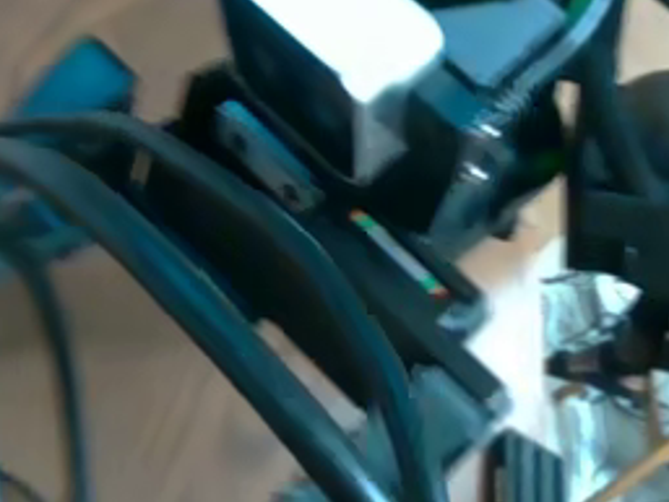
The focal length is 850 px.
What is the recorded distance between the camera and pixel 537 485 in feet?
2.001

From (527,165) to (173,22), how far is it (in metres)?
0.598

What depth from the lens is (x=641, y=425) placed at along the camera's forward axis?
2.357m

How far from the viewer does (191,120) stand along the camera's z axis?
0.239m

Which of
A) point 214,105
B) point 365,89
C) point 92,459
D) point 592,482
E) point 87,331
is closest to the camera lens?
point 365,89

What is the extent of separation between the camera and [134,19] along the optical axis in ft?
2.457

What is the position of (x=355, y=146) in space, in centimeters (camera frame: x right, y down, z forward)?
(0.5, -2.2, 17.9)

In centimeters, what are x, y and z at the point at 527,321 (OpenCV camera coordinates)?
(18.8, 6.8, 80.3)

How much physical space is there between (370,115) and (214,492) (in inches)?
14.02

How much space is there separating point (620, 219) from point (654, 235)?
11 millimetres

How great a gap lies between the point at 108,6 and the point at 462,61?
0.621 meters

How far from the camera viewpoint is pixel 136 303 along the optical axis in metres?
0.540

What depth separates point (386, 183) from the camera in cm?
20.2

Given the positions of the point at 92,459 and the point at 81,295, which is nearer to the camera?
the point at 92,459

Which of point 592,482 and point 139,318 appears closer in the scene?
point 139,318

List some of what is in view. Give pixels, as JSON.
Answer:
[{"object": "thick black cable strand", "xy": [235, 349]}]

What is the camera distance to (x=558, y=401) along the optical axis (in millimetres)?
2283

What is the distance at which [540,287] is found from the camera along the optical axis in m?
0.867
